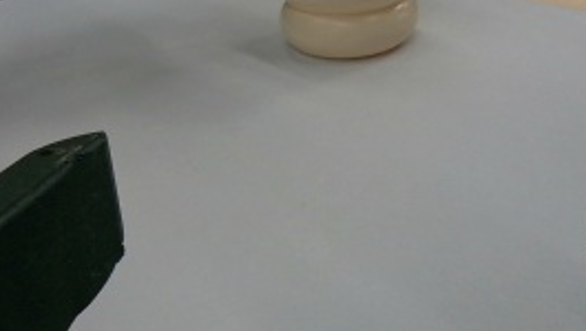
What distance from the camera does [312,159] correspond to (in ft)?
0.806

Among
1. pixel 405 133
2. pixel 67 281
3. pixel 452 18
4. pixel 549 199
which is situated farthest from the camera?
pixel 452 18

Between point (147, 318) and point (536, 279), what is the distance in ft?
0.466

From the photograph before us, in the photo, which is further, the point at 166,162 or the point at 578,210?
the point at 166,162

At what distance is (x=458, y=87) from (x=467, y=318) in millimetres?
169

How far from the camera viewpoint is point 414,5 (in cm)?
33.7

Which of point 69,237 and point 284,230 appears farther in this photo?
point 284,230

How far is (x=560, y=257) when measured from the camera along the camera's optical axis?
176mm

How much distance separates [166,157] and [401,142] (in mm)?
125

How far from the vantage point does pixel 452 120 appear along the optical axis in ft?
0.858

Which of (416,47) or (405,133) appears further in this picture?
(416,47)

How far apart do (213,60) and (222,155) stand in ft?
0.423

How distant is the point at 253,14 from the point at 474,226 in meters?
0.316

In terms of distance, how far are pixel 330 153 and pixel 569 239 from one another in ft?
0.382

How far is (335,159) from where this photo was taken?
0.244 m

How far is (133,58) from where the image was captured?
0.384 m

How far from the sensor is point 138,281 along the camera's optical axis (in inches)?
7.63

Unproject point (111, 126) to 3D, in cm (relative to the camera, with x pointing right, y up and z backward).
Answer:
(-10.9, 2.4, -29.8)

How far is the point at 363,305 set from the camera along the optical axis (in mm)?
170

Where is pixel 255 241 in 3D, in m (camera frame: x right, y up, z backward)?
(-0.015, -0.032, -0.203)

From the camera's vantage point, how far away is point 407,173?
0.228 metres

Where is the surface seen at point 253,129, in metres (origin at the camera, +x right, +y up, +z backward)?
(-0.022, 0.021, -0.276)

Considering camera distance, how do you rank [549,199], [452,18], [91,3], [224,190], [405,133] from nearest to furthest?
[549,199] < [224,190] < [405,133] < [452,18] < [91,3]
